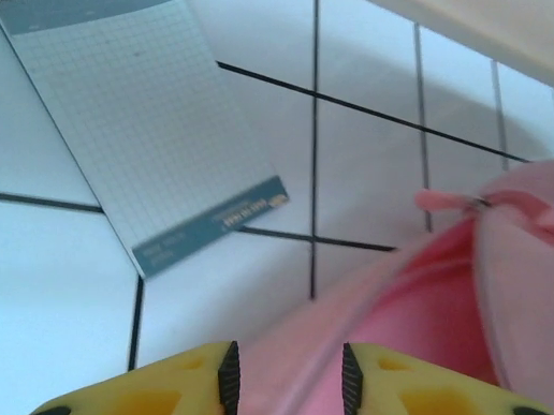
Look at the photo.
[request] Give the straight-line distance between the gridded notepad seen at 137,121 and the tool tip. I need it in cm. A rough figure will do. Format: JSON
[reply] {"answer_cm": 17}
